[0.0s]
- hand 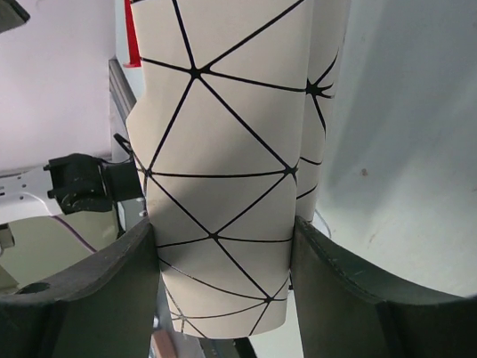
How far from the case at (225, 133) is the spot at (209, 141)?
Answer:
5 mm
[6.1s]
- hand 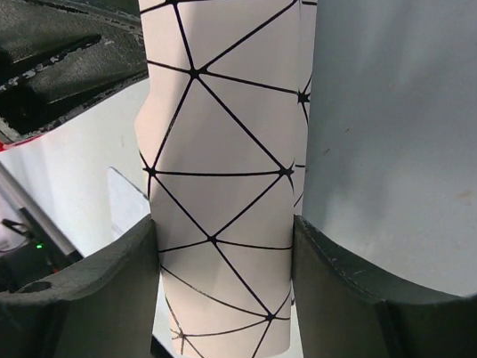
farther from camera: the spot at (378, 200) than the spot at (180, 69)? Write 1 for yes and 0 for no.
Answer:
1
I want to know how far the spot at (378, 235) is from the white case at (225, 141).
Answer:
86 mm
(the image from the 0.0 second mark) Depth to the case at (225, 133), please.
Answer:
104 mm
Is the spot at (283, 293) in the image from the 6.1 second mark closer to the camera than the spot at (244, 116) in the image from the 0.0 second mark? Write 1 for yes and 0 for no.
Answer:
0
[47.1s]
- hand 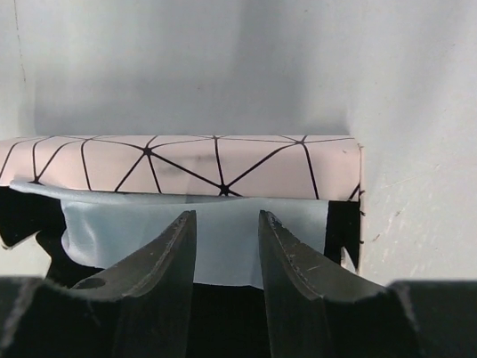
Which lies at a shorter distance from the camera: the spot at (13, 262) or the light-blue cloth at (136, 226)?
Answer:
the light-blue cloth at (136, 226)
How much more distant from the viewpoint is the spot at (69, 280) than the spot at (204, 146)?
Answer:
39 mm
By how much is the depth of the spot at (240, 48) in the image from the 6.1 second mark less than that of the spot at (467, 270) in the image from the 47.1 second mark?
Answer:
54 mm
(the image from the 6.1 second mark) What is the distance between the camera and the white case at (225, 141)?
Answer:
114 mm
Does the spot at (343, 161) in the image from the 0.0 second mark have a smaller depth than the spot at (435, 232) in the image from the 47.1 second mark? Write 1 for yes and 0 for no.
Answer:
0
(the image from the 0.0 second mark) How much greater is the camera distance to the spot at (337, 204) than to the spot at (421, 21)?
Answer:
63 mm
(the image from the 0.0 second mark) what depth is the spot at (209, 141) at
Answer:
105 mm
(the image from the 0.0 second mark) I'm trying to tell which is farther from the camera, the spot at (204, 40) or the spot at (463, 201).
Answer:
the spot at (463, 201)
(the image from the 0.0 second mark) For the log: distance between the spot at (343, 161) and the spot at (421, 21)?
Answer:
79 mm
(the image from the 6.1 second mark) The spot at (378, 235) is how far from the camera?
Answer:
155 mm
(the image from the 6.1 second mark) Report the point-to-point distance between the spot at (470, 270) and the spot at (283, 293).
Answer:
72 mm
